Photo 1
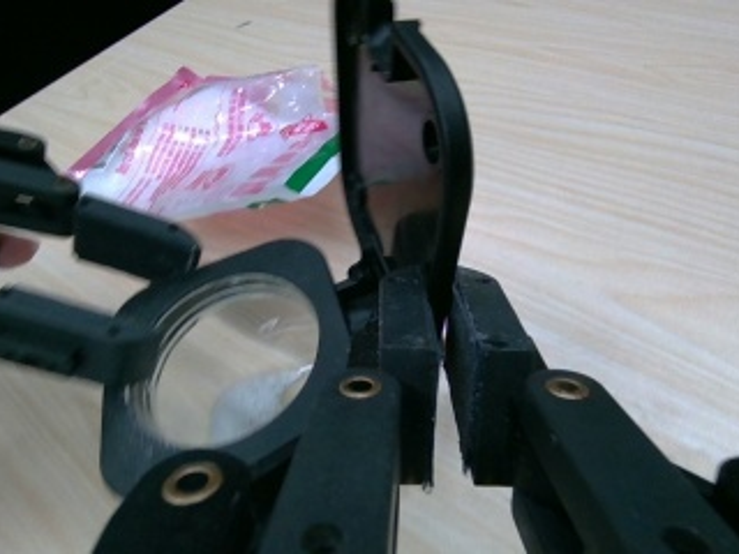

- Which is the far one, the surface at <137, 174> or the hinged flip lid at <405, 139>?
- As for the surface at <137, 174> and the hinged flip lid at <405, 139>, the farther away is the surface at <137, 174>.
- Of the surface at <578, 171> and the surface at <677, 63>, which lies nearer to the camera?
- Of the surface at <578, 171> and the surface at <677, 63>, the camera is closer to the surface at <578, 171>.
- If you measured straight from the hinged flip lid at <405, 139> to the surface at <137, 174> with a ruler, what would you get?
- Straight-line distance, the hinged flip lid at <405, 139> to the surface at <137, 174>: 255 mm.
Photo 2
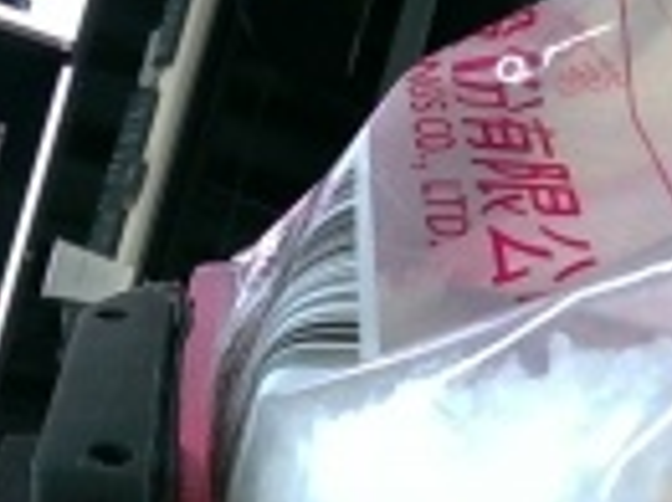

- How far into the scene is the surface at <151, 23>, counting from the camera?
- The surface at <151, 23> lies at roughly 1703 mm from the camera.
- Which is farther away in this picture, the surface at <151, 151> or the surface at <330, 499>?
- Of the surface at <151, 151> and the surface at <330, 499>, the more remote from the camera is the surface at <151, 151>.
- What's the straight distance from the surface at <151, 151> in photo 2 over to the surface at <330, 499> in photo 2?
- The estimated distance from the surface at <330, 499> in photo 2 to the surface at <151, 151> in photo 2 is 1310 mm.
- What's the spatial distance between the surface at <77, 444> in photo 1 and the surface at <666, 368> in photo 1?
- A string stretched from the surface at <77, 444> in photo 1 to the surface at <666, 368> in photo 1 would measure 261 mm.
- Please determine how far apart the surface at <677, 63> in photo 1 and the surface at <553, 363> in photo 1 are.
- Going straight from the surface at <677, 63> in photo 1 to the surface at <553, 363> in photo 1 covers 245 mm.
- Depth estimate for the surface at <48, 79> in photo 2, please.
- Seen from the camera, the surface at <48, 79> in photo 2 lies at a depth of 1649 mm.
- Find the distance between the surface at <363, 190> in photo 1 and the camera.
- In camera coordinates, the surface at <363, 190> in photo 1 has a depth of 162 mm.
